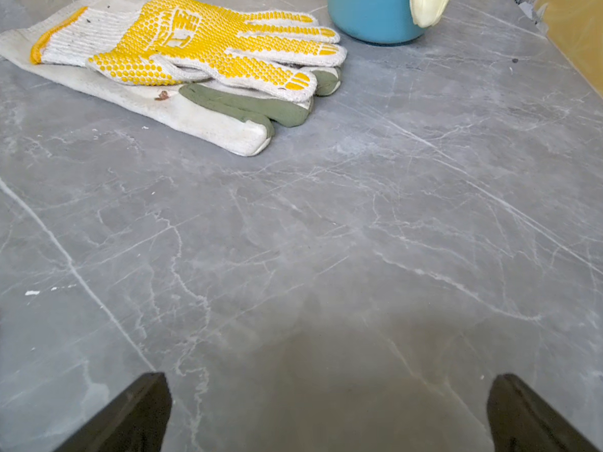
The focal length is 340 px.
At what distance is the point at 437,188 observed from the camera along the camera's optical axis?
21.5 centimetres

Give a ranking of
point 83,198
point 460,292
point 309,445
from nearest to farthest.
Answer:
point 309,445
point 460,292
point 83,198

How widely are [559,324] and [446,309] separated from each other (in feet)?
0.18

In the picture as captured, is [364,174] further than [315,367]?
Yes

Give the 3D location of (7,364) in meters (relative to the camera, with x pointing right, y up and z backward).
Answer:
(-0.128, -0.055, -0.164)

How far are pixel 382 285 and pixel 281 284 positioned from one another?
5.2cm

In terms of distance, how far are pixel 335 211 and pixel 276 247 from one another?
0.04 metres

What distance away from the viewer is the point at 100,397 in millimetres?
156

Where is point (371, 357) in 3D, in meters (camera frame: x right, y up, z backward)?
(0.033, -0.056, -0.162)

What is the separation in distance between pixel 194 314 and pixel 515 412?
136mm

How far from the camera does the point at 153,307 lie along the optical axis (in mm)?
176

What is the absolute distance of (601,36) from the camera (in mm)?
328

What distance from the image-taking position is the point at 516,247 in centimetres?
19.2

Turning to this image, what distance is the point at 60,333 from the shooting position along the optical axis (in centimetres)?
17.0

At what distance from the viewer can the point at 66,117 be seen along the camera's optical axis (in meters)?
0.25

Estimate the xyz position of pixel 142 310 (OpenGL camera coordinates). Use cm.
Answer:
(-7.6, -3.7, -17.5)

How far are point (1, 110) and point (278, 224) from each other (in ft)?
0.73

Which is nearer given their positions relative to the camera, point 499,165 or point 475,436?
point 475,436

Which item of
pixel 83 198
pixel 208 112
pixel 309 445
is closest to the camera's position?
pixel 309 445

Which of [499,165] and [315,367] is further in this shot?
[499,165]

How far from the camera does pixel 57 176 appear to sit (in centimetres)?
22.1

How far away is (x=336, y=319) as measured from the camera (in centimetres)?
17.2

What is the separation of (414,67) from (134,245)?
25.2 cm
